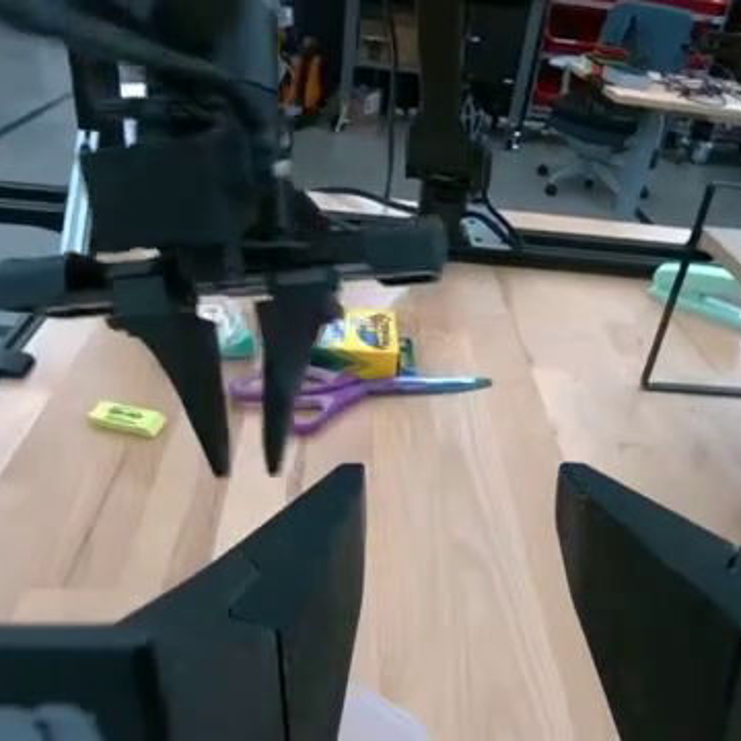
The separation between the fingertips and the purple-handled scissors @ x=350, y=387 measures 0.41 m.
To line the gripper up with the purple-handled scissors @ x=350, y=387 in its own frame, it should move 0.05 m to the left and 0.13 m down.
